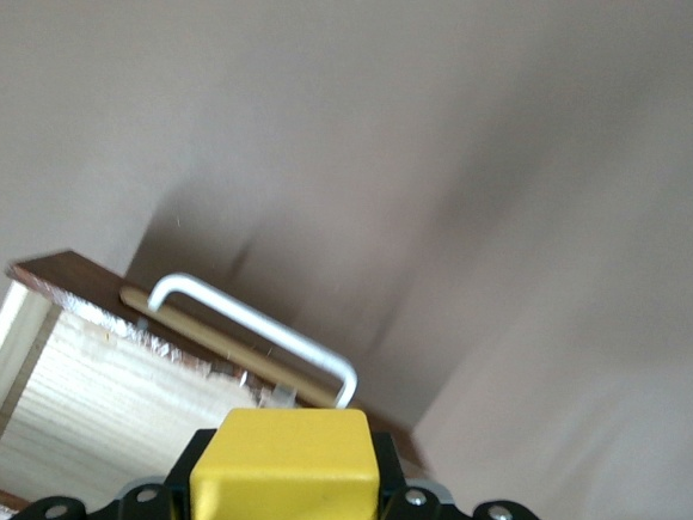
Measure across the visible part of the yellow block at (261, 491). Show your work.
Physical span ~ 4.8 cm
Opposite edges: (191, 491), (378, 491)
Span in pixels = 378 - 191 = 187 px
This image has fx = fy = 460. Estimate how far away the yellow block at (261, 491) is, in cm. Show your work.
Depth = focal length * physical span / span in pixels = 460 * 4.8 / 187 = 11.8 cm
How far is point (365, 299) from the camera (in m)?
0.50
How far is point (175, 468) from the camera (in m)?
0.13
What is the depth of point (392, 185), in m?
0.46
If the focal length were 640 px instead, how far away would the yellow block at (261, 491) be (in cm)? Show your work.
Depth = focal length * physical span / span in pixels = 640 * 4.8 / 187 = 16.4 cm
